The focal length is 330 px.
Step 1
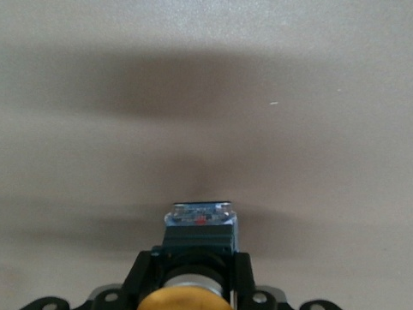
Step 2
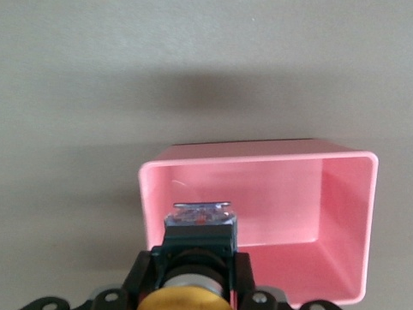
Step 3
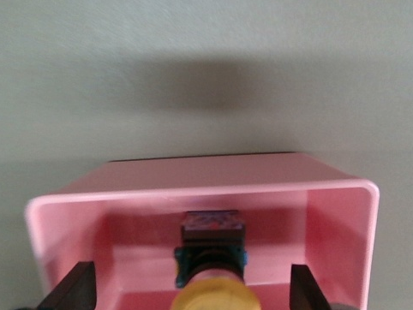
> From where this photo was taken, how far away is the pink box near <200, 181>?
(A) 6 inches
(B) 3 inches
A
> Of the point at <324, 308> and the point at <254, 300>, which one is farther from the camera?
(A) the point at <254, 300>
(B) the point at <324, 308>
A
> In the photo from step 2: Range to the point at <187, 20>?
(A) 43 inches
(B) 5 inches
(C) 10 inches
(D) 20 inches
C
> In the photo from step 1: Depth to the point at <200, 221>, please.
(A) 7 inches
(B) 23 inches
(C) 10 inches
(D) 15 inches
A
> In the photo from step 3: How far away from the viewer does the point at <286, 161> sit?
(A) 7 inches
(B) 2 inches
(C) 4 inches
A
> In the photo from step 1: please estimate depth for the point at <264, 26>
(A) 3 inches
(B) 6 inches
B
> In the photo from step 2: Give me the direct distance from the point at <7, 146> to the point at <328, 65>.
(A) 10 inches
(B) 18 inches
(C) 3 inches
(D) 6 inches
A
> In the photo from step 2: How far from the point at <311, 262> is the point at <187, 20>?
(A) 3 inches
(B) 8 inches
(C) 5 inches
B
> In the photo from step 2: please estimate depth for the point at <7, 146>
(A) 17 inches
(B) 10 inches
B
